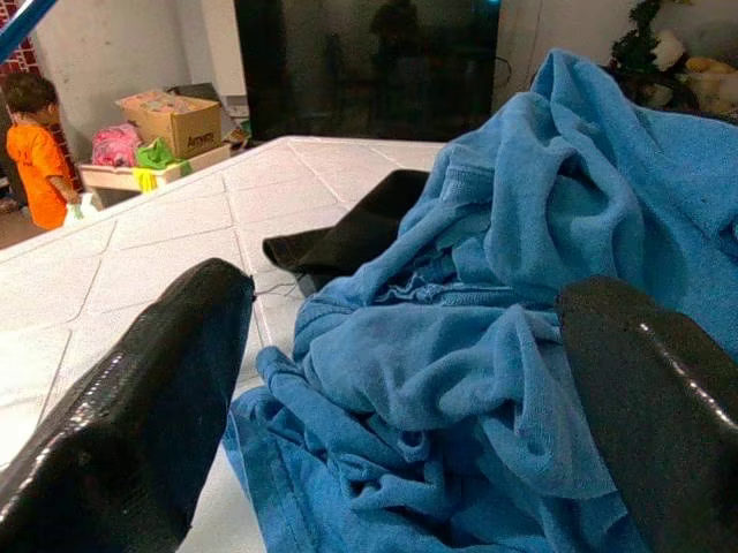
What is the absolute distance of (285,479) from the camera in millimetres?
174

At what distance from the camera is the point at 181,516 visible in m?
0.068

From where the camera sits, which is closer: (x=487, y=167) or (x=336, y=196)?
(x=487, y=167)

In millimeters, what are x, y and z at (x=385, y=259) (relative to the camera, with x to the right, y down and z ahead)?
(8, -5, 214)

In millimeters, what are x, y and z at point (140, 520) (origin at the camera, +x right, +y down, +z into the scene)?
(-30, 32, 61)

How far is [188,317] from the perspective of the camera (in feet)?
0.240

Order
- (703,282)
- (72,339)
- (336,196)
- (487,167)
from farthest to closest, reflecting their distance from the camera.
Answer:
(336,196), (72,339), (487,167), (703,282)

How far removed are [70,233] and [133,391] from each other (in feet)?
1.459

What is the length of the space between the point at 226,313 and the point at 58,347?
25.2 centimetres

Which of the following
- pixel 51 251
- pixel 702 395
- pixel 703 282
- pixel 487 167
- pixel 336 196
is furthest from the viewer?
pixel 336 196

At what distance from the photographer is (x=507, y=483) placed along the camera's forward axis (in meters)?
0.143

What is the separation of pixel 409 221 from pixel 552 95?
0.090 meters

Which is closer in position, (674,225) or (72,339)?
(674,225)

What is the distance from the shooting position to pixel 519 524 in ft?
0.474

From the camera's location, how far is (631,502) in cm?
7.7

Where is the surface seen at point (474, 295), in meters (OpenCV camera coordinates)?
(0.042, 0.010, 0.185)

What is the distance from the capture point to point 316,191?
0.515 metres

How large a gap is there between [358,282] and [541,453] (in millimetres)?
124

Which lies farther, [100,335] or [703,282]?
[100,335]

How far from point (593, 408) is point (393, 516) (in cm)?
8.8

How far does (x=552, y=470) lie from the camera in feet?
0.365

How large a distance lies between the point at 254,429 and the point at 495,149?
0.160m

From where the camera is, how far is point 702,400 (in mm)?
61
